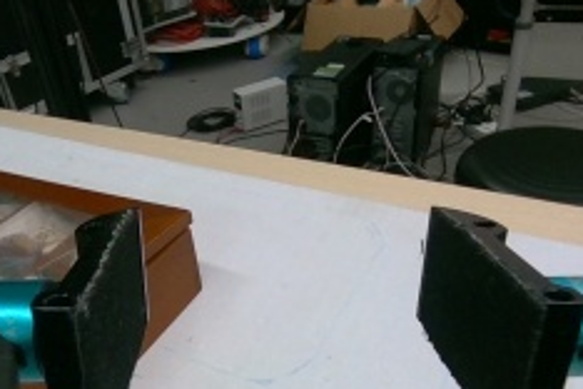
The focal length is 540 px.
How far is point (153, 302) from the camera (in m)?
0.33
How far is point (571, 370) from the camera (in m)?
0.08
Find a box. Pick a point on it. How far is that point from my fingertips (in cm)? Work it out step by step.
Where the fingertips would meet: at (284, 310), depth ≈ 11.2 cm
Box: at (367, 13), depth ≈ 234.0 cm
Forward = object depth − fingertip depth = 234.0 − 11.2 = 222.8 cm
Right of the fingertips ≈ 53.6 cm
Down from the fingertips ≈ -115.4 cm
Total distance = √(forward² + right² + down²) = √(222.8² + 53.6² + (-115.4)²) = 256.6 cm
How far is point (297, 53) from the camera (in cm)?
283.4
